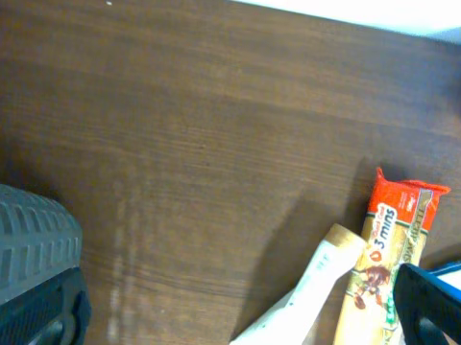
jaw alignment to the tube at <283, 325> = 50 mm to the right, then 260 mm down
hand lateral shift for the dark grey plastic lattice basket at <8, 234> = 165 mm to the left
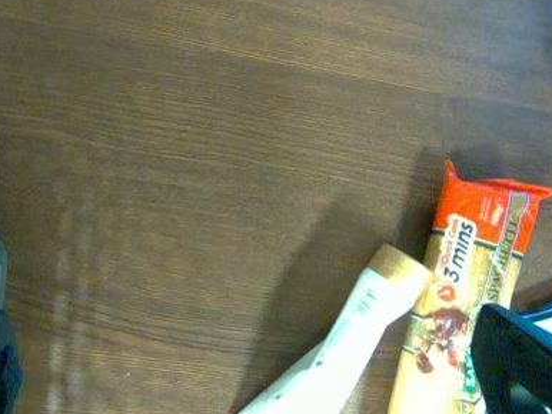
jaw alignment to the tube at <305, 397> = 47 mm to the right, then 261 mm down
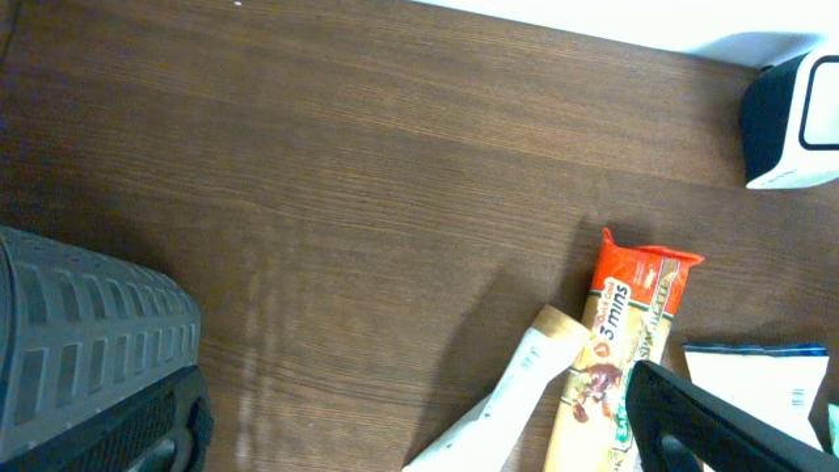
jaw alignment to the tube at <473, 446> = 47 mm to the right, then 261 mm down
